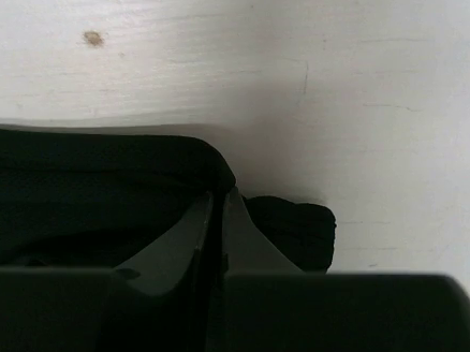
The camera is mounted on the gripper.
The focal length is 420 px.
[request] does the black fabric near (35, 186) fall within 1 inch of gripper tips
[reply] No
